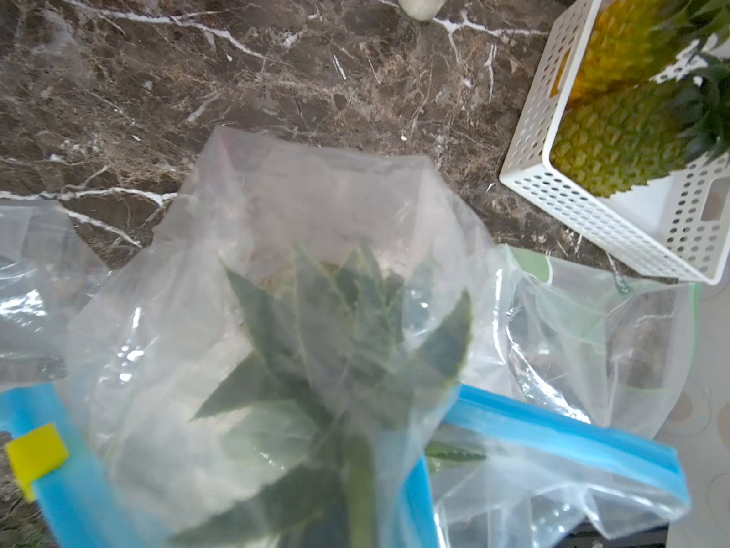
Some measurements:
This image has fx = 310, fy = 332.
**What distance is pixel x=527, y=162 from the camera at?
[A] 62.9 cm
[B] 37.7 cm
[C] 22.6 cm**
B

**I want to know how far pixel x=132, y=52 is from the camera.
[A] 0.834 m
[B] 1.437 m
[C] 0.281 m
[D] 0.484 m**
C

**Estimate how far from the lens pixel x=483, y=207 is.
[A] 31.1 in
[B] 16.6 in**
B

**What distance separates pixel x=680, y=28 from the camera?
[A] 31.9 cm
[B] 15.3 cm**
A

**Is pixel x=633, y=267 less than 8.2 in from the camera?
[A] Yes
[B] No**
B

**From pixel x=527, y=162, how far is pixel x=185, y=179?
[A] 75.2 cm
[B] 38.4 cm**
B

